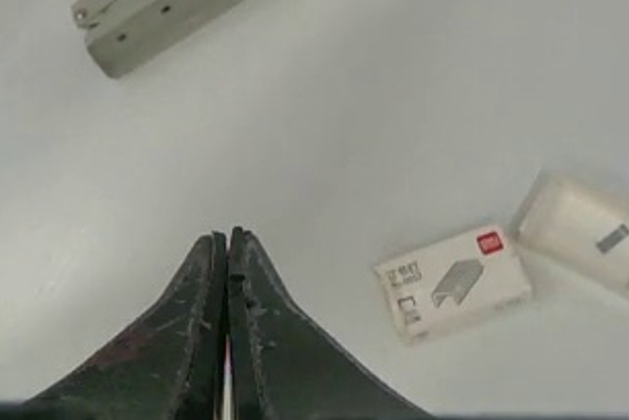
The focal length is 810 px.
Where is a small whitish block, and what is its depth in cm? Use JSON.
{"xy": [457, 283], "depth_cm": 31.0}
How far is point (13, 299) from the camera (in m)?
0.362
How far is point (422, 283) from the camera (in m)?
0.313
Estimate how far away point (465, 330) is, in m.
0.317
